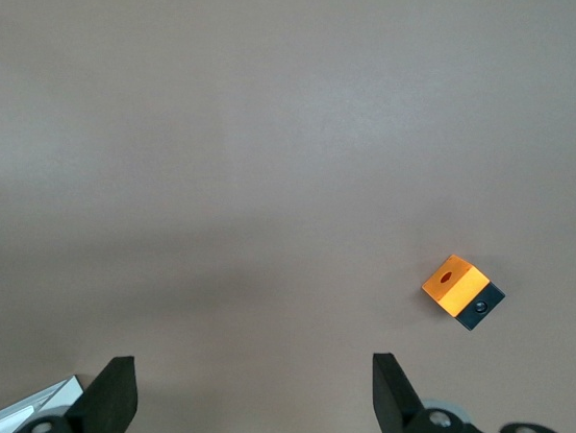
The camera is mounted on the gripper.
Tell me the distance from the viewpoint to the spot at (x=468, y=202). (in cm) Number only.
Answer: 61.7
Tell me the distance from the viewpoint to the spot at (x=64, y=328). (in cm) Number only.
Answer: 65.1
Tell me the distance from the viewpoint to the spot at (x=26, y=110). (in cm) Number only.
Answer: 60.5
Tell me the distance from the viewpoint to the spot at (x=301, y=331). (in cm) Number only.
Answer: 64.7
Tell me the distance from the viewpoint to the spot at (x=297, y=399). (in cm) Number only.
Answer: 66.3
